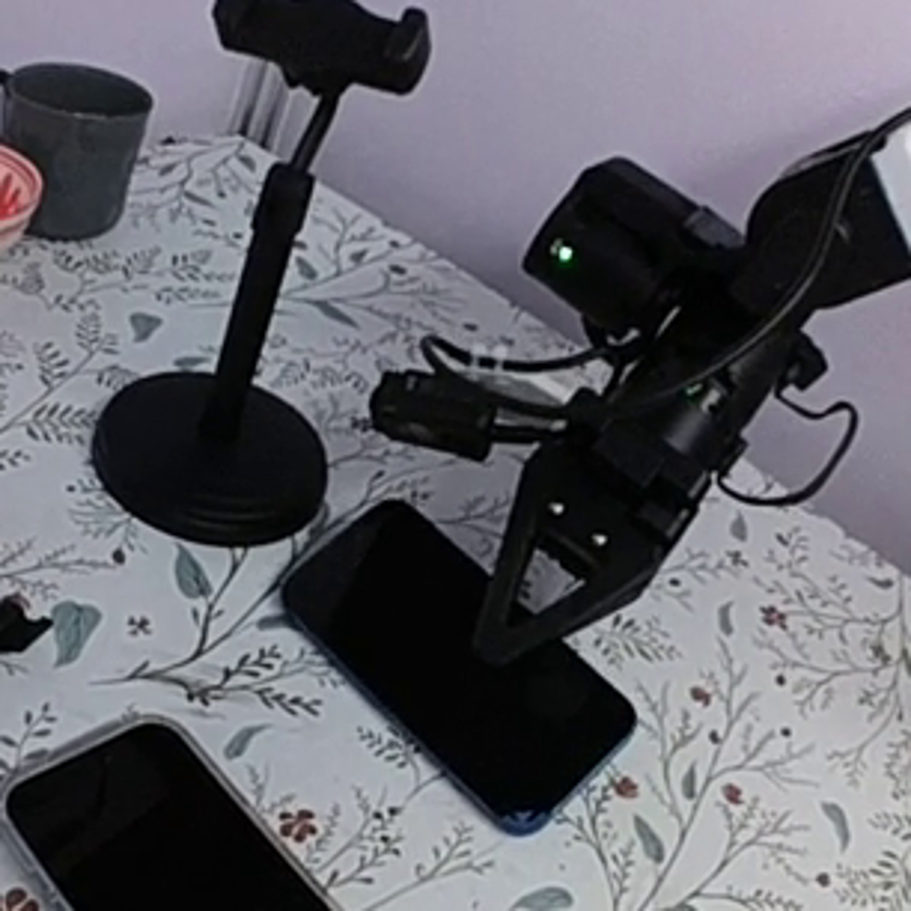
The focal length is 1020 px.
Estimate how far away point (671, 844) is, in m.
0.388
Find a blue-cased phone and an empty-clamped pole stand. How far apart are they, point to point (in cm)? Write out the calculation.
Blue-cased phone: pixel (439, 644), depth: about 42.4 cm
Empty-clamped pole stand: pixel (251, 287), depth: about 41.5 cm
Gap in the image plane: about 16.9 cm
Depth gap = 42.4 - 41.5 = 0.9 cm
Distance = sqrt(gap in the image plane^2 + depth gap^2) = sqrt(16.9^2 + 0.9^2) = 16.9 cm
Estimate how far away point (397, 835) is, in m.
0.351
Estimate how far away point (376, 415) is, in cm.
43.8
